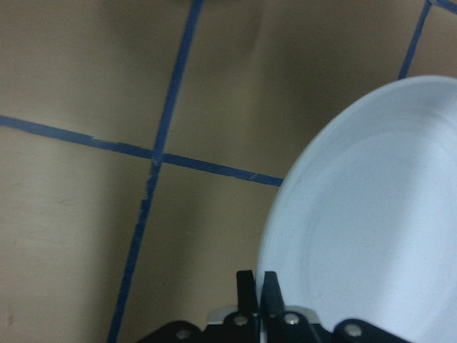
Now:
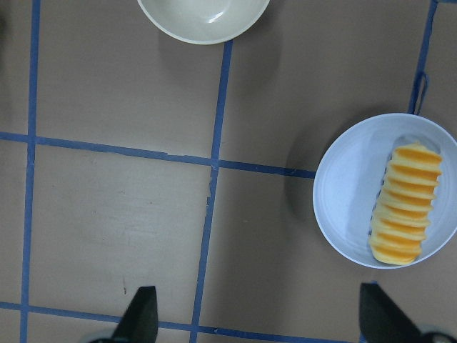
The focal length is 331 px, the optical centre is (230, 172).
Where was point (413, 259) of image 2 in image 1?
hidden
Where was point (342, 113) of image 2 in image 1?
[318, 114]
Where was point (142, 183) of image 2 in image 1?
[50, 174]
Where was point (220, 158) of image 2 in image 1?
[165, 151]
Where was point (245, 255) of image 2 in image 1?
[183, 276]
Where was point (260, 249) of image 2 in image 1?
[204, 269]
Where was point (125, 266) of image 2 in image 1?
[13, 287]
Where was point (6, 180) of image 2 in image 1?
out of view
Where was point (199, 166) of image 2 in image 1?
[136, 159]
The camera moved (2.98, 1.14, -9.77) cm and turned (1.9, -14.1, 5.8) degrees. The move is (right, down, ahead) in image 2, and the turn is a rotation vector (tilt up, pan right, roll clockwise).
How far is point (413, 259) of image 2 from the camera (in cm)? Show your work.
In image 1: hidden, so can't triangulate
Depth by eye: about 42.1 cm
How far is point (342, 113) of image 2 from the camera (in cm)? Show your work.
In image 1: (318, 114)
Lens distortion: small
With the camera's turn undone = (318, 114) rotated by (-1.9, 14.1, -5.8) degrees = (406, 106)
Disparity in x = 406 - 342 = 64 px
Pixels from centre = 406 - 230 = 176 px
Depth = (focal length * move right - pixels from centre * move ahead) / disparity = (331 * 2.98 - 176 * (-9.77)) / 64 = (986.38 - (-1719.52)) / 64 = 2705.9 / 64 = 42.3 cm
